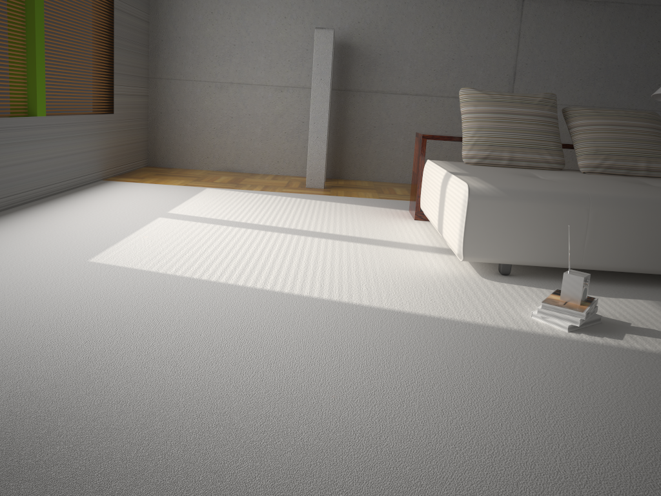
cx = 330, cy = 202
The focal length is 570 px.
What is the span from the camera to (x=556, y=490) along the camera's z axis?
141 centimetres

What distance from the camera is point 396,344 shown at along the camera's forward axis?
222 cm

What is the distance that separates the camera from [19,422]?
1550 mm

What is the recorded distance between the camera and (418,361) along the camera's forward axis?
2088 millimetres

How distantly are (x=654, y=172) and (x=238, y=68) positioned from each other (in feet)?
15.3

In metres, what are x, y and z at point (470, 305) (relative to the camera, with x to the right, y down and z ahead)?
(0.67, 0.49, 2.74)

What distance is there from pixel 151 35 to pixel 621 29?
18.5ft

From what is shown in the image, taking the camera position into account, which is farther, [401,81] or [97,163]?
[401,81]

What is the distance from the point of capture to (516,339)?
236 cm

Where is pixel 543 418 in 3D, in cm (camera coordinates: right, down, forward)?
(65, 66, 175)

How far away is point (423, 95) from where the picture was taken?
22.8ft

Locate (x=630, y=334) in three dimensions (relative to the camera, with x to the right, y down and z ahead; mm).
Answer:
(1316, 577, 2499)

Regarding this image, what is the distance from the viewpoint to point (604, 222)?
3.14 meters

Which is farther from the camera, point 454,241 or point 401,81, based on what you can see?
point 401,81

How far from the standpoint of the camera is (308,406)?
1727mm

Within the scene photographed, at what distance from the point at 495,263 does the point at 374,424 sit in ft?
6.91

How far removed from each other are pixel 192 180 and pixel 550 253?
4111 mm

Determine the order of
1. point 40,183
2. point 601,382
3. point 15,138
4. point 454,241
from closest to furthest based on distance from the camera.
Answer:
point 601,382 < point 454,241 < point 15,138 < point 40,183

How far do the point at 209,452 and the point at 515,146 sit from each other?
11.5ft

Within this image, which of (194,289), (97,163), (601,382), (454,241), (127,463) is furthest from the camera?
(97,163)

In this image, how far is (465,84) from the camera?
6.93m

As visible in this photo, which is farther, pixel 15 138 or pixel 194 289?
pixel 15 138

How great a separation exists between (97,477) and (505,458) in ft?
3.40
